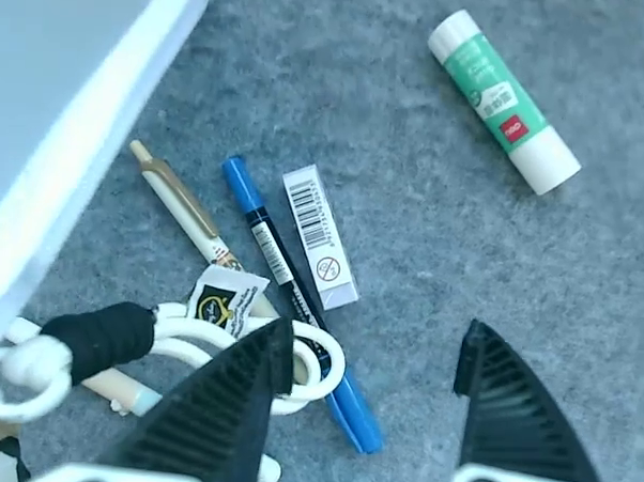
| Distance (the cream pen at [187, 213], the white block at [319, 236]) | 61 millimetres |
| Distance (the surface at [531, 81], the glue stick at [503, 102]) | 25 millimetres |
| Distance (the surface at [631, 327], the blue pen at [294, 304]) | 145 millimetres |
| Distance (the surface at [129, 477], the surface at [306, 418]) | 151 millimetres |
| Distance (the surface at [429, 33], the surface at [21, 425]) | 260 millimetres |
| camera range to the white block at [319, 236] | 204 millimetres |
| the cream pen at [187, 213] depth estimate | 217 millimetres |
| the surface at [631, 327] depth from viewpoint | 206 millimetres |
